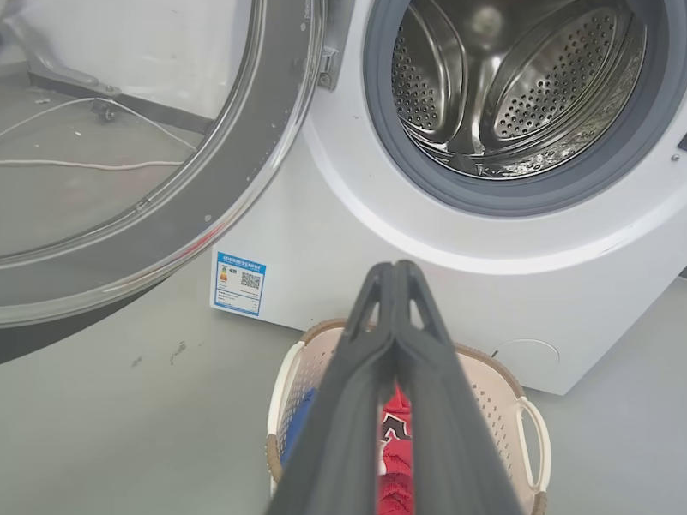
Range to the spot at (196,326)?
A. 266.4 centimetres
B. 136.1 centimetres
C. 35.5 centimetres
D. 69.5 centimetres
D
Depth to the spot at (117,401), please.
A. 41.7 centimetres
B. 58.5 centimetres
B
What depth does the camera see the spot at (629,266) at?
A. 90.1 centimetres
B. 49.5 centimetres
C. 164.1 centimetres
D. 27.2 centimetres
B
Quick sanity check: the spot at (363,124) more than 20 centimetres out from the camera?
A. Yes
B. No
A
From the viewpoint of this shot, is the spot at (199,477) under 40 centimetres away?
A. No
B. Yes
A
